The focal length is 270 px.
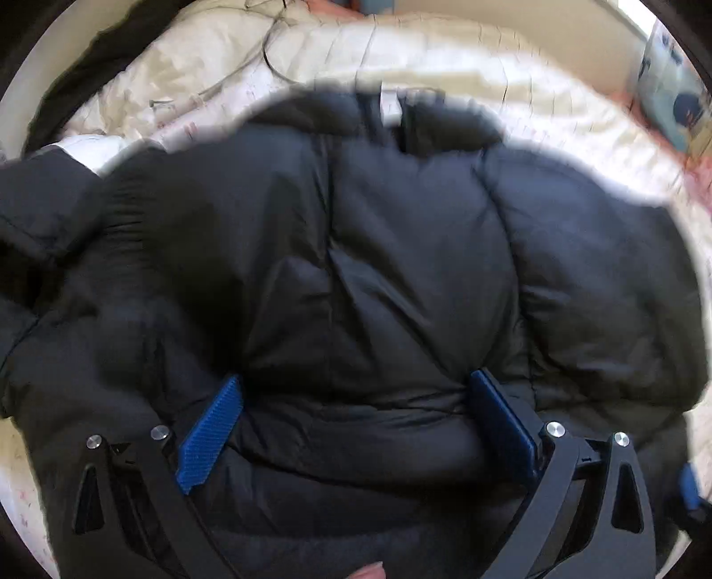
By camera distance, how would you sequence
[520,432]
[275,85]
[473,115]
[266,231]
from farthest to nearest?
[275,85]
[473,115]
[266,231]
[520,432]

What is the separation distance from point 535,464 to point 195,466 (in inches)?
4.12

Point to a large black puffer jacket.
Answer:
[378, 267]

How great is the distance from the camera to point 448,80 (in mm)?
282

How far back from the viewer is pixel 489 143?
179 millimetres

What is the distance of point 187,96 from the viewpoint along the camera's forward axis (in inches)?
8.75

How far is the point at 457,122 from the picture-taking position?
7.01 inches

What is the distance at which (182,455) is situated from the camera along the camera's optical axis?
0.198 ft

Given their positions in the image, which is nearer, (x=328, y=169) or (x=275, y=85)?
(x=328, y=169)

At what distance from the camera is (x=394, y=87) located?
0.912ft

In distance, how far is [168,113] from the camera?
8.69 inches

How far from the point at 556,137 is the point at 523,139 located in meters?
0.098

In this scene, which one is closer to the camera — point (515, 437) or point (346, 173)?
point (515, 437)

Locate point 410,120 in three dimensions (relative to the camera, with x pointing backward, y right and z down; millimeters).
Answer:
(-178, 42, -138)

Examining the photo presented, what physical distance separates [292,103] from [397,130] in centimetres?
8.2

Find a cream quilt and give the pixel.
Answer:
(401, 58)

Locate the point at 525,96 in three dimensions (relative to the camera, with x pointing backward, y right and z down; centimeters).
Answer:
(-28.3, 26.9, -31.9)

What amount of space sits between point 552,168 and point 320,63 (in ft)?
1.056

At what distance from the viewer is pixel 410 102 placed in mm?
187
